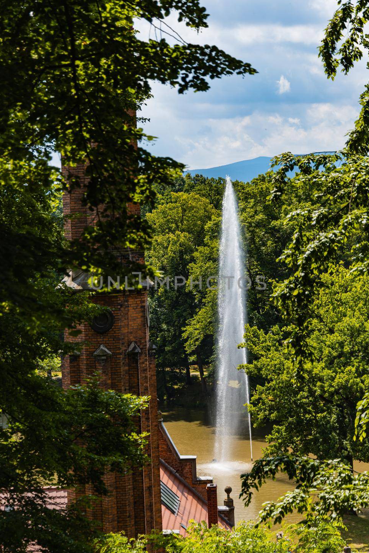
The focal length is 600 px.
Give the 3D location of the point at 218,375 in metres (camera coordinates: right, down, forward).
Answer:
(2.10, 6.02, 36.24)

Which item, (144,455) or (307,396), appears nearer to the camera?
(144,455)

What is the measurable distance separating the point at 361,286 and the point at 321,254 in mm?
12642

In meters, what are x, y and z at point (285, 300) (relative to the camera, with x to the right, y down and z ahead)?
(1.34, 0.32, 7.90)

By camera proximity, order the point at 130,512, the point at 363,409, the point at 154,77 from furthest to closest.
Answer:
the point at 130,512 → the point at 363,409 → the point at 154,77

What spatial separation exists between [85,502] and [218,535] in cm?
277

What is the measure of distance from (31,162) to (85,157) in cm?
59

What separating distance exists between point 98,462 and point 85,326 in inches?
139

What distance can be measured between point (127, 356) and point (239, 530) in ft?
10.7

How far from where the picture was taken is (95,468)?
699 cm

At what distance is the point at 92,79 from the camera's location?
17.0 ft

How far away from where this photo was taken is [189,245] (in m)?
37.8

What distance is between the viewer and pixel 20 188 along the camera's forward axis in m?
6.22

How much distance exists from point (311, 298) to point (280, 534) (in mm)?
3710

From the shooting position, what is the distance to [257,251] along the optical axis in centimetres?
3192

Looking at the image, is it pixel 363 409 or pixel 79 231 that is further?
pixel 79 231

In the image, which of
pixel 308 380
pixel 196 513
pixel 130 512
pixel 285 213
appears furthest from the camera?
pixel 285 213

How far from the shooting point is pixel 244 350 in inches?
1214

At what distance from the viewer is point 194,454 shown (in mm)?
29413

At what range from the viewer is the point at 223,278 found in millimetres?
32248

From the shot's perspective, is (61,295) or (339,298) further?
(339,298)

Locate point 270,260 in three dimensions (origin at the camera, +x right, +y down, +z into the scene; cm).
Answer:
(455, -86, 3152)

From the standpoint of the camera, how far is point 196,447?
99.9ft
